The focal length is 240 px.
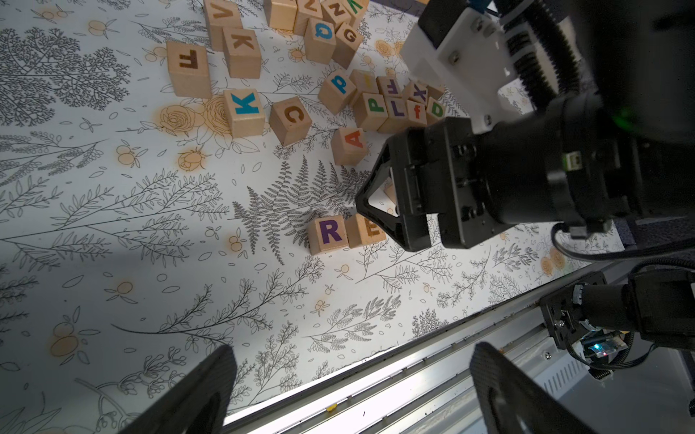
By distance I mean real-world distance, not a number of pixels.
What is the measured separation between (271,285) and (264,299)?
0.01m

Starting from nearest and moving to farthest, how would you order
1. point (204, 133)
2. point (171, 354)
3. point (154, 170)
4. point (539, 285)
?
1. point (171, 354)
2. point (154, 170)
3. point (204, 133)
4. point (539, 285)

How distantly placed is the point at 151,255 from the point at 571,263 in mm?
601

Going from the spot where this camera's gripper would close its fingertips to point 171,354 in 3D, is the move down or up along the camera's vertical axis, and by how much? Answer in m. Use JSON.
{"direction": "down", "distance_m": 0.048}

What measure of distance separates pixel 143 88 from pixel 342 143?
18.6cm

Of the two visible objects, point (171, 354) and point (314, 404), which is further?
point (314, 404)

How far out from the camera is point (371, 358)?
0.25 metres

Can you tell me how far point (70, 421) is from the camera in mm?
155

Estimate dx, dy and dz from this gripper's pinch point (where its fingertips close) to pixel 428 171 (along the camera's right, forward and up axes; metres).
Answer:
(0.044, 0.044, 0.074)

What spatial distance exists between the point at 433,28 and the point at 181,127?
222 mm

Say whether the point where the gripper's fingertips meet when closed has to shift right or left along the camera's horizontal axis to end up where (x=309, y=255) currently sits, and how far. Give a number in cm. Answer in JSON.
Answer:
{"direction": "left", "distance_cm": 4.1}

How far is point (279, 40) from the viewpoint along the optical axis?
0.29m

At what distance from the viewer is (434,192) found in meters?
0.14

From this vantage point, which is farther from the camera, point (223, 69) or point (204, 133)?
point (223, 69)

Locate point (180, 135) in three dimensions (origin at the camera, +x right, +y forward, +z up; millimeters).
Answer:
(-155, 223, 69)

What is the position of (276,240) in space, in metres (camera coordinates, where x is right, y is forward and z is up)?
(-0.072, 0.235, -0.023)

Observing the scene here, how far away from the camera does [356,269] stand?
0.860 feet

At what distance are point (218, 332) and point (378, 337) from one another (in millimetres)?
151

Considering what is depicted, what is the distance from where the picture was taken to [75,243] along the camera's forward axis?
0.18 m

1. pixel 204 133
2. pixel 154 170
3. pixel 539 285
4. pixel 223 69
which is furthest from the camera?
pixel 539 285

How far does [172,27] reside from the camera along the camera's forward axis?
24.3 centimetres

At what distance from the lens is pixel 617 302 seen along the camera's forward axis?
1.153 feet

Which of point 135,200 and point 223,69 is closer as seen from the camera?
point 135,200

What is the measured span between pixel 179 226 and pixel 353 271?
163mm

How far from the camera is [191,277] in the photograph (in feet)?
0.66

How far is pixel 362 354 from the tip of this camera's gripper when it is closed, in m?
0.17

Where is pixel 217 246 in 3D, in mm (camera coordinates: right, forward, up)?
(-117, 213, -25)
